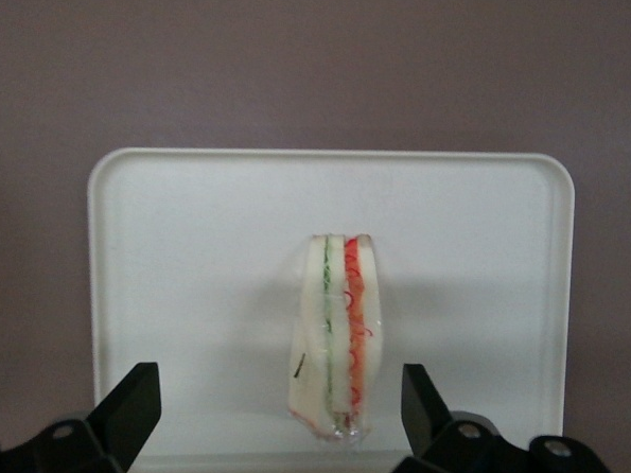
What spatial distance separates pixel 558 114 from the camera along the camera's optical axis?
33.2cm

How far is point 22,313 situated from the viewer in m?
0.32

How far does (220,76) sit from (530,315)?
31.7 cm

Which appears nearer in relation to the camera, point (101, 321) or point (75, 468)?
point (75, 468)

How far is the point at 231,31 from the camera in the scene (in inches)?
12.46

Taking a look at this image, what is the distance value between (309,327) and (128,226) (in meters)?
0.16

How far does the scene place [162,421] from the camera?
331 mm

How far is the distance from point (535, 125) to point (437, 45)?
10.2cm

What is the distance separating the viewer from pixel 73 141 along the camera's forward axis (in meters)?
0.32

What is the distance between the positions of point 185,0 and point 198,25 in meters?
0.02

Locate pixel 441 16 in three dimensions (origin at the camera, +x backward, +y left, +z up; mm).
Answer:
(-323, -100, 174)

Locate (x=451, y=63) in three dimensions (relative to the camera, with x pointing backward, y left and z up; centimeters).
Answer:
(-32.6, -10.8, 13.8)

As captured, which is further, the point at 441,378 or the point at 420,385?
the point at 441,378

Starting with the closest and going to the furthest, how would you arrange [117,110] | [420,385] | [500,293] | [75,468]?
1. [75,468]
2. [420,385]
3. [117,110]
4. [500,293]

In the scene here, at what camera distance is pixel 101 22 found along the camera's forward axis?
1.023 ft

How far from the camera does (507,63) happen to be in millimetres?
328

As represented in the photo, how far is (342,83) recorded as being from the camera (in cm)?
32.3

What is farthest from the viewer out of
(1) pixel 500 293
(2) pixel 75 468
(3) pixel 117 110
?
(1) pixel 500 293

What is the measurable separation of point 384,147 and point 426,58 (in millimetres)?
78

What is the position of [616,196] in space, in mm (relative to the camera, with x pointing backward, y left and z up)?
(-339, -249, 33)

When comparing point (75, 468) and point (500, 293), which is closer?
point (75, 468)

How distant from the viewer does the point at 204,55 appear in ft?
1.04

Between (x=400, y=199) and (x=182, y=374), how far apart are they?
22.4 centimetres
